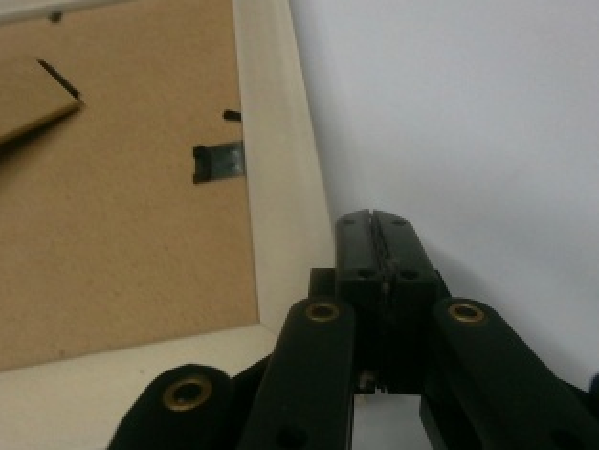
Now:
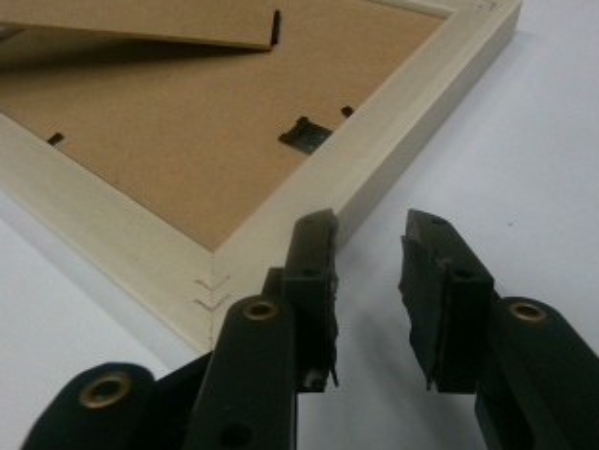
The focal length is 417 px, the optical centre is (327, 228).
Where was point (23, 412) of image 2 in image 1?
out of view
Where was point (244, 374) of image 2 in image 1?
on the gripper
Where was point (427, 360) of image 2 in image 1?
on the gripper
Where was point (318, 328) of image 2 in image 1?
on the gripper
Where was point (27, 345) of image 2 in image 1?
out of view
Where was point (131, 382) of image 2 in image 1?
on the gripper
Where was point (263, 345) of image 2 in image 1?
on the gripper
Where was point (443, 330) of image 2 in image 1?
on the gripper
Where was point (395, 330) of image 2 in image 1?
out of view
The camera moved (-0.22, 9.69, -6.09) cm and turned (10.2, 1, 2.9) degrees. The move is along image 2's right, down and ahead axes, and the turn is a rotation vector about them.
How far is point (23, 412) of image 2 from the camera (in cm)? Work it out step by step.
In image 1: out of view, so can't triangulate
Depth ≈ 11.8 cm
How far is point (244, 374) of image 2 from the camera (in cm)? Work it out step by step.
In image 1: it moves with the camera, so can't triangulate
Depth ≈ 5.6 cm
